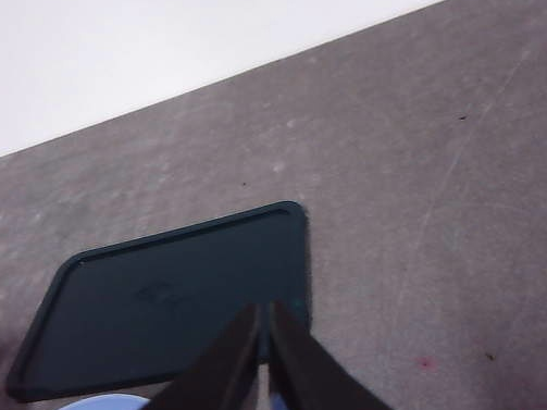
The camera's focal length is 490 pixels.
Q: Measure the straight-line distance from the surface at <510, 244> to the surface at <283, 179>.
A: 22.4 cm
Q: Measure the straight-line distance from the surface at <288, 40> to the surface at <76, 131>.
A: 38.1 cm
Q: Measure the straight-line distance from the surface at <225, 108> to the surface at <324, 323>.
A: 40.3 cm
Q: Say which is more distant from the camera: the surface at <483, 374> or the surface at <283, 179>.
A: the surface at <283, 179>
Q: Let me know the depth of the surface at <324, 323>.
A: 35.7 cm
